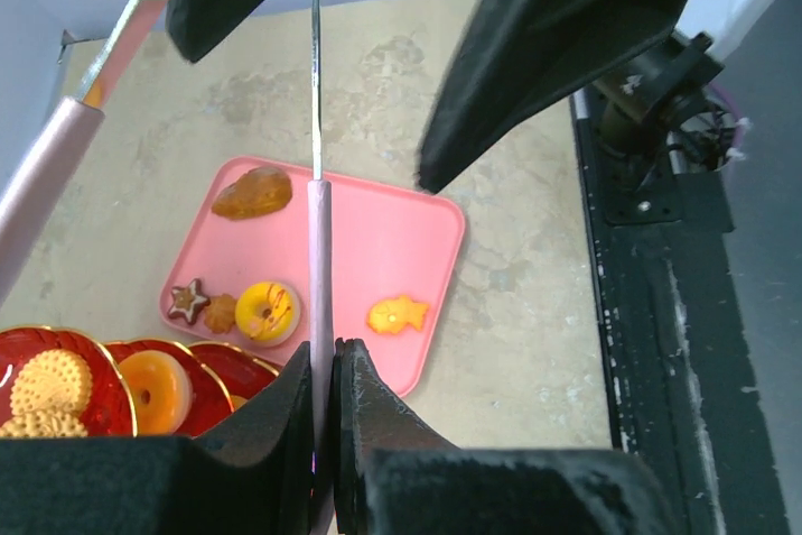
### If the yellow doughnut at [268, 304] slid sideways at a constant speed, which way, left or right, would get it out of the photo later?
right

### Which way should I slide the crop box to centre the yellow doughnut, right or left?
left

